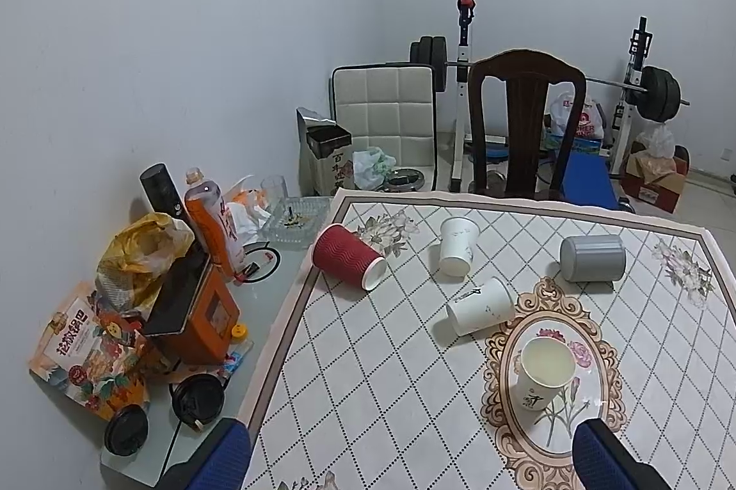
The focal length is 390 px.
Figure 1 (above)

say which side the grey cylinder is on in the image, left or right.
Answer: right
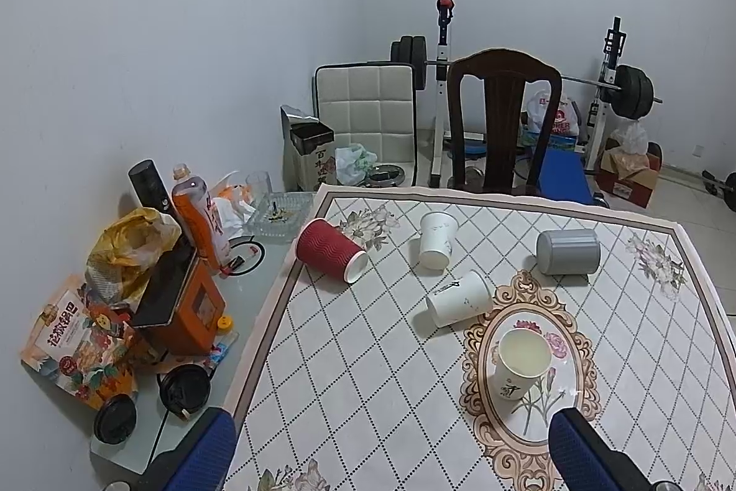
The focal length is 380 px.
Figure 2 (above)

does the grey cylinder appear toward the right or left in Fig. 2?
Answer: right
